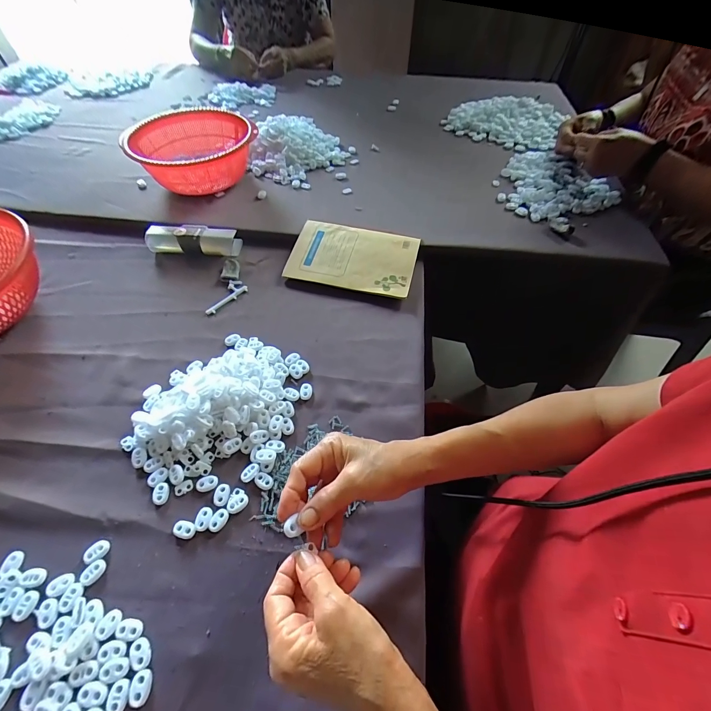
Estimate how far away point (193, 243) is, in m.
0.569
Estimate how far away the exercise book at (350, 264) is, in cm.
56.3
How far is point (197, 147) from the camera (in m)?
0.626
